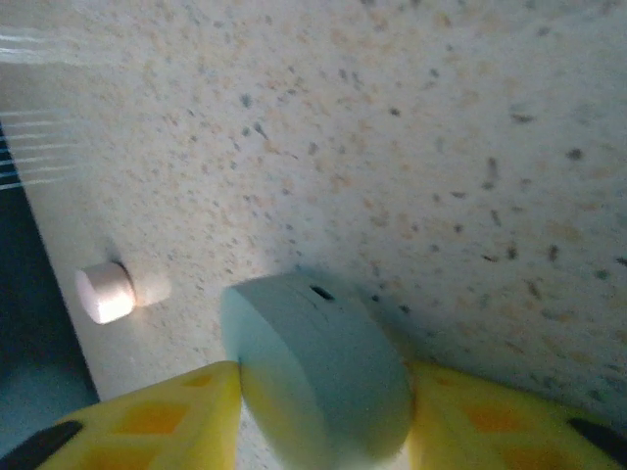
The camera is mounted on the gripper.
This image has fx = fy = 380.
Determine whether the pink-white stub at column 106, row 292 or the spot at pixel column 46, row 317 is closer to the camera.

Going with the pink-white stub at column 106, row 292.

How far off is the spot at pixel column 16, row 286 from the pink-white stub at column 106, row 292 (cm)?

That's roughly 50.2 centimeters.

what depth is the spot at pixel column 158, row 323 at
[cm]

The camera is 24.2 centimeters from the spot at pixel column 158, row 323.

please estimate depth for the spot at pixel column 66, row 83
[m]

I'd estimate 0.241 meters.

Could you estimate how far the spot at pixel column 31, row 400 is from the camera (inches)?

The spot at pixel column 31, row 400 sits about 24.6 inches away.

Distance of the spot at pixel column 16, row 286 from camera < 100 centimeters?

yep

